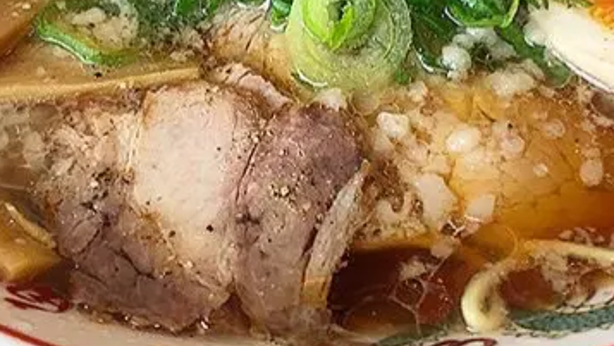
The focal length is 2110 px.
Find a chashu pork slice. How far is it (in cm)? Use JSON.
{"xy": [153, 200], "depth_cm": 31.3}
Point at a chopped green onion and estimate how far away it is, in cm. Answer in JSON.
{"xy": [348, 28], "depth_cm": 31.9}
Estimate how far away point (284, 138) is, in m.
0.31
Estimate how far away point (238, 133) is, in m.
0.32
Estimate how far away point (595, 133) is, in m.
0.32
